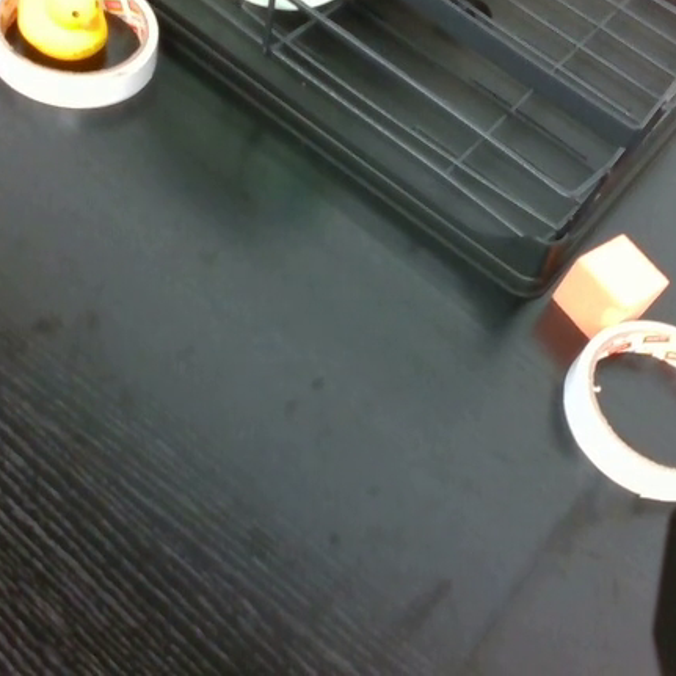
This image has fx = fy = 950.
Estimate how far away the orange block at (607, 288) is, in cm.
50.0
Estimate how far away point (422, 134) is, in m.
0.564
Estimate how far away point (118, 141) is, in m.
0.520
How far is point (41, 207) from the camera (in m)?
0.487
